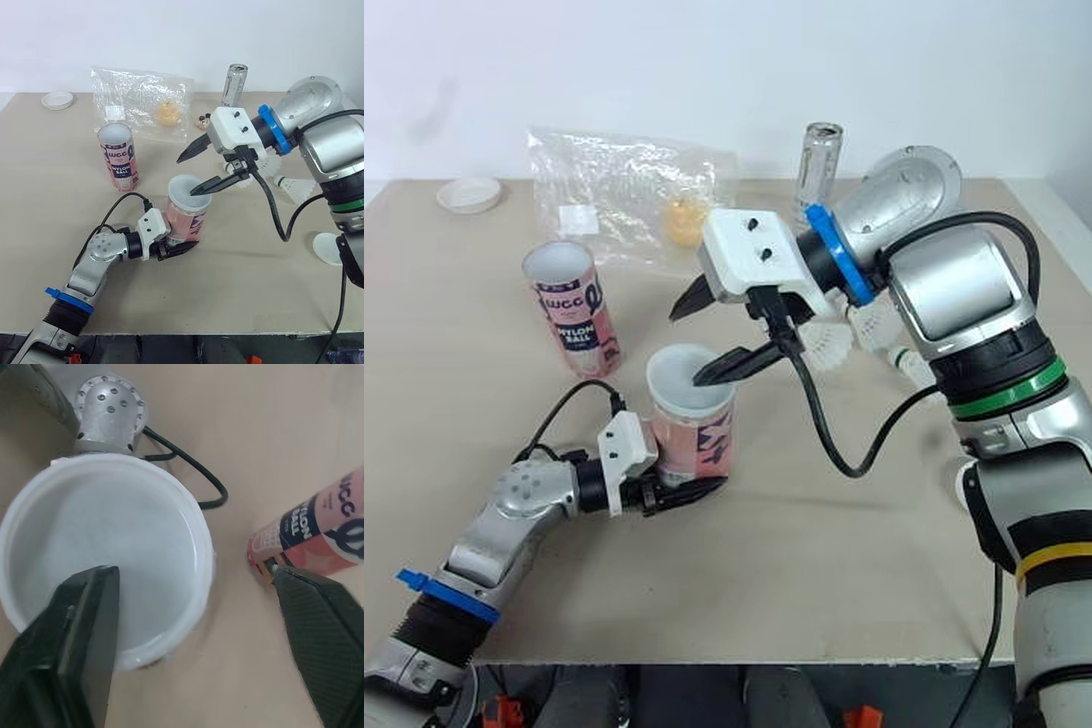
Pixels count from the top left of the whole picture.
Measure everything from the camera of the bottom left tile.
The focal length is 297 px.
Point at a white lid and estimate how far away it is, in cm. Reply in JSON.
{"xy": [102, 557], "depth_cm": 10.4}
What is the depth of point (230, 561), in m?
0.29
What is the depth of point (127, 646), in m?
0.10
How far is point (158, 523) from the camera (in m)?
0.10
